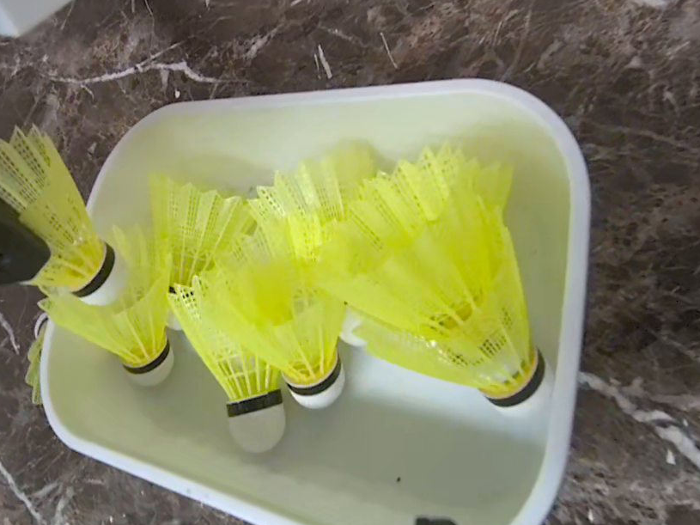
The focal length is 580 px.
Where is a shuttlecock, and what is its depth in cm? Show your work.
Pixel: (257, 420)
Opposite edges: (204, 292), (275, 445)
Size in pixels = √((275 − 204)² + (445 − 292)²) = 169 px
Physical size ≈ 7.4 cm
Distance from the camera = focal length × physical size ÷ size in pixels = 580 × 7.4 ÷ 169 = 25.4 cm
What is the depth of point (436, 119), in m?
0.234
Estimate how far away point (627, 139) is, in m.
0.248
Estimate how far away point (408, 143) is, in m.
0.251
